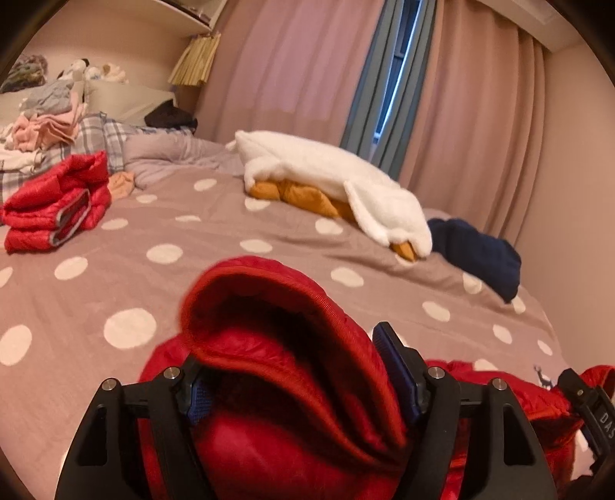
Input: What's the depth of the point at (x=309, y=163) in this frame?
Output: 56.3 cm
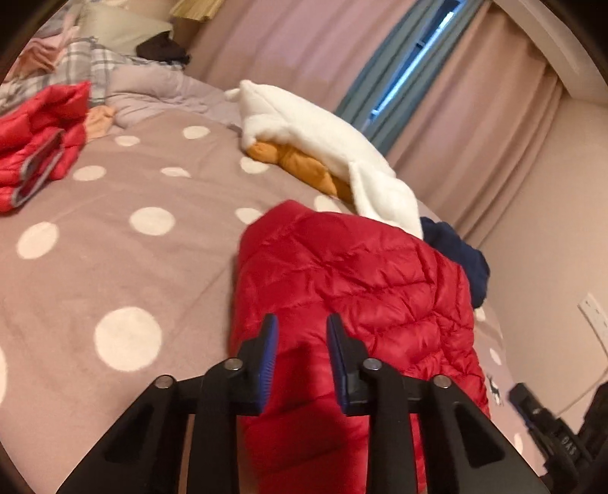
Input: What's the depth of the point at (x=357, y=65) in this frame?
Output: 87.8 cm
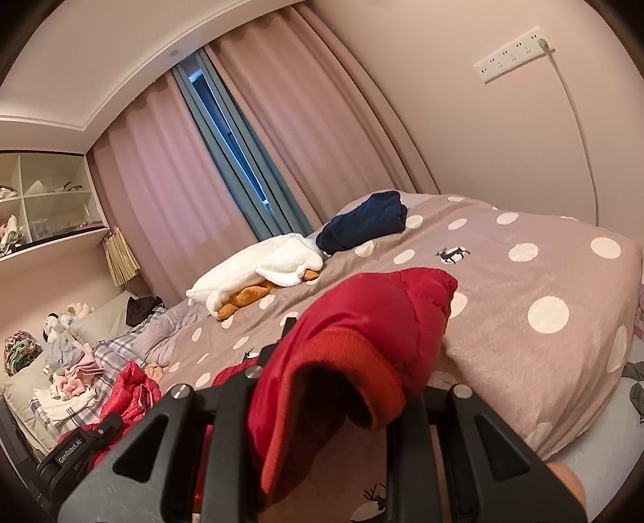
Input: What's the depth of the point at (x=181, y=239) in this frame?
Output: 158.8 cm
